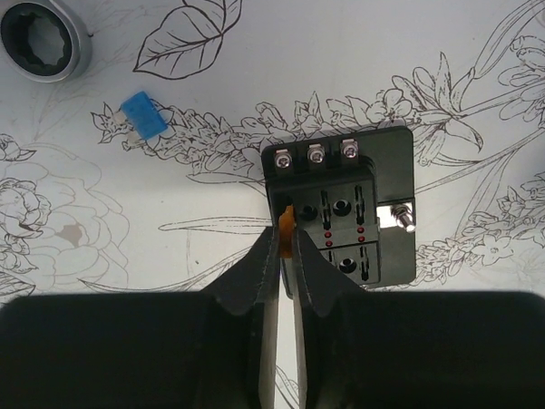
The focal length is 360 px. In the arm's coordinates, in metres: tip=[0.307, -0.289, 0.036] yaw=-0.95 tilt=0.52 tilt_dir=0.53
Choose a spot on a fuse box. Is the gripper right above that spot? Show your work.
Fuse box: at (348, 211)
Going straight down, the gripper lands at: (274, 207)
Offset right in the image ≈ 0.033 m
Offset up in the image ≈ 0.006 m
Image right, in the arm's axes = (cos(yaw), sin(yaw)) = (cos(-0.95), sin(-0.95)) = (0.582, -0.813)
Image up, in the arm's axes = (-sin(yaw), cos(yaw)) = (0.813, 0.582)
Move = offset right × image right + offset up × image up = 0.033 × (0.582, -0.813) + 0.006 × (0.813, 0.582) = (0.024, -0.023) m
New position = tip + move = (0.307, -0.289) + (0.024, -0.023) = (0.331, -0.312) m
Length of the move = √(0.024² + (-0.023)²) = 0.033 m
Lined up (within 0.02 m)? 0.033 ≥ 0.02, so no
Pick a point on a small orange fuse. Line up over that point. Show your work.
Small orange fuse: at (287, 220)
Going straight down, the gripper lands at: (274, 207)
Offset right in the image ≈ 0.005 m
Offset up in the image ≈ 0.007 m (measured in the arm's xy plane; from this camera angle, the point appears below the landing spot)
Image right, in the arm's axes = (cos(yaw), sin(yaw)) = (cos(-0.95), sin(-0.95)) = (0.582, -0.813)
Image up, in the arm's axes = (-sin(yaw), cos(yaw)) = (0.813, 0.582)
Move = offset right × image right + offset up × image up = 0.005 × (0.582, -0.813) + 0.007 × (0.813, 0.582) = (0.009, 0.000) m
New position = tip + move = (0.307, -0.289) + (0.009, 0.000) = (0.316, -0.289) m
Length of the move = √(0.009² + 0.000²) = 0.009 m
Lined up before moving (within 0.02 m)? 0.009 < 0.02, so yes
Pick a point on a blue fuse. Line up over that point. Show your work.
Blue fuse: at (144, 116)
Going straight down, the gripper lands at: (274, 207)
Offset right in the image ≈ -0.056 m
Offset up in the image ≈ 0.047 m
Image right, in the arm's axes = (cos(yaw), sin(yaw)) = (cos(-0.95), sin(-0.95)) = (0.582, -0.813)
Image up, in the arm's axes = (-sin(yaw), cos(yaw)) = (0.813, 0.582)
Move = offset right × image right + offset up × image up = -0.056 × (0.582, -0.813) + 0.047 × (0.813, 0.582) = (0.006, 0.073) m
New position = tip + move = (0.307, -0.289) + (0.006, 0.073) = (0.313, -0.216) m
Length of the move = √(0.006² + 0.073²) = 0.073 m
Lined up before moving (within 0.02 m)? 0.073 ≥ 0.02, so no
